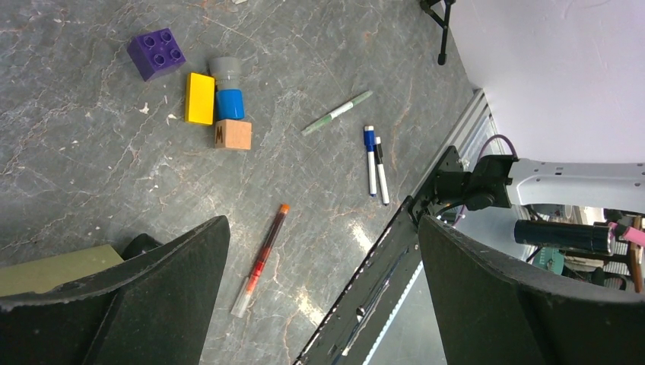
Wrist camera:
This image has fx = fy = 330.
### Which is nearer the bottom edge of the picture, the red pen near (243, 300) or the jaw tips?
The red pen near (243, 300)

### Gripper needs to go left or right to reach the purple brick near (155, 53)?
Left

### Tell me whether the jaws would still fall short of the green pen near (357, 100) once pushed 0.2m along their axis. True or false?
True

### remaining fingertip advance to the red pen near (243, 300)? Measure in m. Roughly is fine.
Roughly 0.06m

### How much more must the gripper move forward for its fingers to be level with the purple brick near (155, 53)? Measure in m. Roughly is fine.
Roughly 0.19m

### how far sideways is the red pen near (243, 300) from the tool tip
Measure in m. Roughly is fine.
0.10m to the left

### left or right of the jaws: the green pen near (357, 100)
Right

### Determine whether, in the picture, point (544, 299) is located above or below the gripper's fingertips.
Below

